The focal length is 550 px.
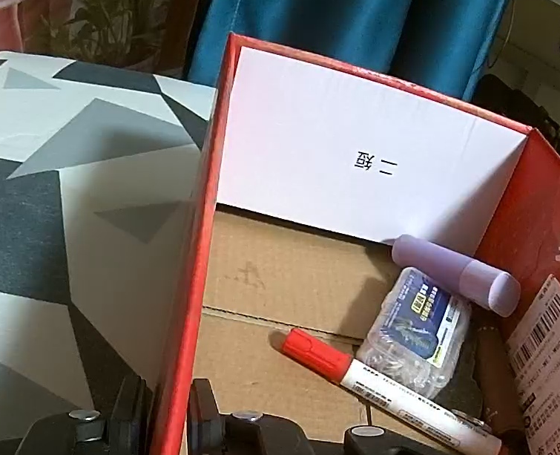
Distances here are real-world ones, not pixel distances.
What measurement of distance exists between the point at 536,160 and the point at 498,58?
1.04 m

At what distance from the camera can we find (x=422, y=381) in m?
0.29

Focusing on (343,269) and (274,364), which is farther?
(343,269)

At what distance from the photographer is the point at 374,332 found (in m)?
0.30

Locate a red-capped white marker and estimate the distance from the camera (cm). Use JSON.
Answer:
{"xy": [389, 389], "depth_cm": 28.6}

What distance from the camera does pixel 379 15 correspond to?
55.1 cm

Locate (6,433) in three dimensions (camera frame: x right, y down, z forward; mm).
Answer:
(-119, 92, 212)

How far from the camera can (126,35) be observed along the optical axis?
1159mm

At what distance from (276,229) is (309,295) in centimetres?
6.2

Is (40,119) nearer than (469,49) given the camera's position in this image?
Yes

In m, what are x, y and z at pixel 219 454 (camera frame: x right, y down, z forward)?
(-0.010, 0.043, 0.099)

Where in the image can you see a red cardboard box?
(185, 291)

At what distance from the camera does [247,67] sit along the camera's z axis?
339mm

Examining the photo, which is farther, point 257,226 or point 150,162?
point 150,162

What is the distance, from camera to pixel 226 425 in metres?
0.10

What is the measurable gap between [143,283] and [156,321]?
30 mm

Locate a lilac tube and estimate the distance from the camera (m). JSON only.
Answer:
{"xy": [459, 272], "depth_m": 0.339}

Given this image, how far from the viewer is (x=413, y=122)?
14.29 inches

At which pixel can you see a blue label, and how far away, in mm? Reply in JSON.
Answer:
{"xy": [418, 333], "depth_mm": 307}

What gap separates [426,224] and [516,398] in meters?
0.14

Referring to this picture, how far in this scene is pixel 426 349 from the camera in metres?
0.30
